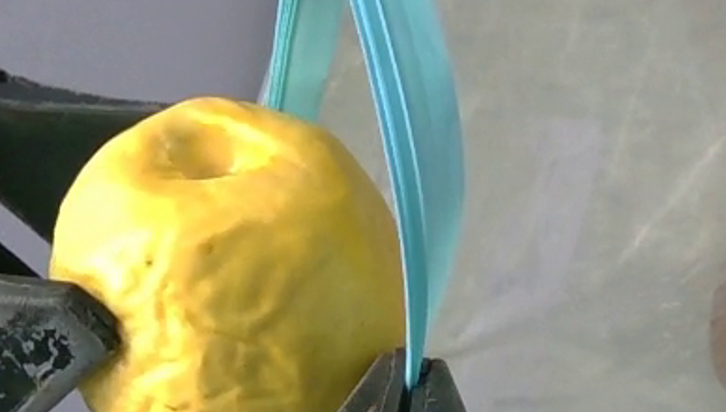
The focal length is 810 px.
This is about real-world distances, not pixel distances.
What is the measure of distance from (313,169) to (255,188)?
1.1 cm

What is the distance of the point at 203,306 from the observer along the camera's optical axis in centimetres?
13.3

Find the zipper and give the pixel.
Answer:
[403, 105]

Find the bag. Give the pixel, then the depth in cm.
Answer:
(609, 143), 39.8 cm

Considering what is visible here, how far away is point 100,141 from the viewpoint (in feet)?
0.652

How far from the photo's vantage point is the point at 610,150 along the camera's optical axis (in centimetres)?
39.6

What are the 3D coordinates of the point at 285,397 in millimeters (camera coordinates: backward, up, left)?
(-138, -33, 13)

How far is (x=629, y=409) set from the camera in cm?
37.2

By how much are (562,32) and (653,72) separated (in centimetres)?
6.1

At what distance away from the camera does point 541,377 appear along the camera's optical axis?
41.2 cm

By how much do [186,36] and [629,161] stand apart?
0.367 meters

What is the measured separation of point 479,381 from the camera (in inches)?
17.41

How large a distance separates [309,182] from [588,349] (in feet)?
0.943

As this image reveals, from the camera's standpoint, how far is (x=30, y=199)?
21.6 cm

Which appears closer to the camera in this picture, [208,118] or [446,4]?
[208,118]

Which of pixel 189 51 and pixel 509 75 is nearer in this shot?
pixel 509 75

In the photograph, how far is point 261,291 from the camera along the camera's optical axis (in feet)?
0.444

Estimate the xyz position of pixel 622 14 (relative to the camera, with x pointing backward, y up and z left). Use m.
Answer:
(-0.400, 0.095, -0.129)
